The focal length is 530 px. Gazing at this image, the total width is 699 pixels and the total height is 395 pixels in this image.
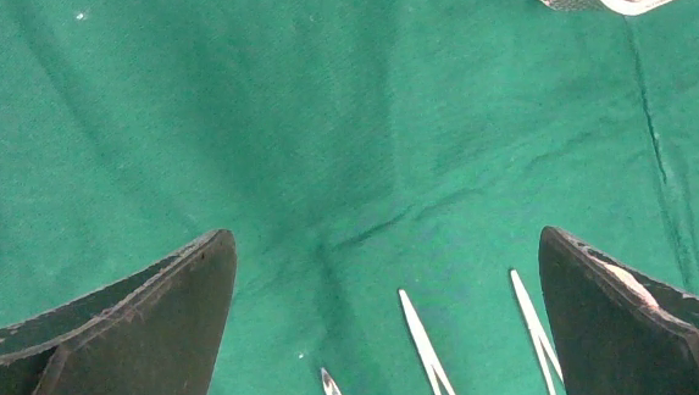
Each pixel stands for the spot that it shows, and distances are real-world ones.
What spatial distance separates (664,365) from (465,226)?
23.5 cm

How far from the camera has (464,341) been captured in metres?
0.328

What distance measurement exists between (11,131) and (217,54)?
10.4 cm

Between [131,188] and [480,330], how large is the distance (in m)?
0.218

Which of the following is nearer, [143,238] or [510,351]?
[143,238]

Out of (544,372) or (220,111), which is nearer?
(220,111)

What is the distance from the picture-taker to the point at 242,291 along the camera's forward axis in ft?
0.980

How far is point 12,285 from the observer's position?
11.00 inches

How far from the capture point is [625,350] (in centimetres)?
9.1

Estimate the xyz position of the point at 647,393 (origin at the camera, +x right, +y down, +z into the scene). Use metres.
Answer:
(0.049, 0.032, 0.084)

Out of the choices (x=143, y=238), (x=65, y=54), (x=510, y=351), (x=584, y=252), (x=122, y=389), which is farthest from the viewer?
(x=510, y=351)

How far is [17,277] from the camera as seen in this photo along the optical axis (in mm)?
279

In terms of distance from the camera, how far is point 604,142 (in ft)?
1.035

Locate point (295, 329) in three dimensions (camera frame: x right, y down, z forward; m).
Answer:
(-0.030, 0.075, 0.308)

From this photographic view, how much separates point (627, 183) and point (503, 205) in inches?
3.43

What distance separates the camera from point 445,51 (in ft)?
0.947

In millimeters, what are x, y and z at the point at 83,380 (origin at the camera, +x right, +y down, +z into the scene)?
(-38, 26, 80)

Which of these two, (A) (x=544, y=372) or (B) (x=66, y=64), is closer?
(B) (x=66, y=64)

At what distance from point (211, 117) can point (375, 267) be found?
0.123 m

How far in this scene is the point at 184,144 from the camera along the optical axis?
0.278 meters

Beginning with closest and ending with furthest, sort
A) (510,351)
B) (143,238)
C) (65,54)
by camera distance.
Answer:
(65,54), (143,238), (510,351)

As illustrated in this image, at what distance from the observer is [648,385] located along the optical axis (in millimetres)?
83
